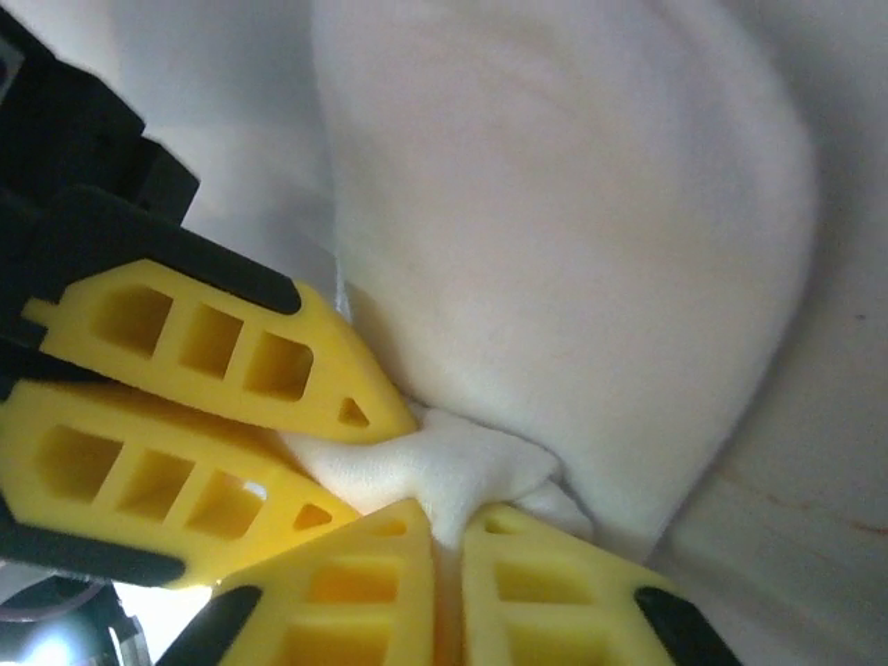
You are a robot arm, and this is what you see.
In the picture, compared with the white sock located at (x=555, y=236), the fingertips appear lower.
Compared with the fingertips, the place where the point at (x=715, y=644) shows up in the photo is lower.
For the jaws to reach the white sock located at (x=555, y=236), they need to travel 0.7 inches right, 1.8 inches up and 0.7 inches forward.
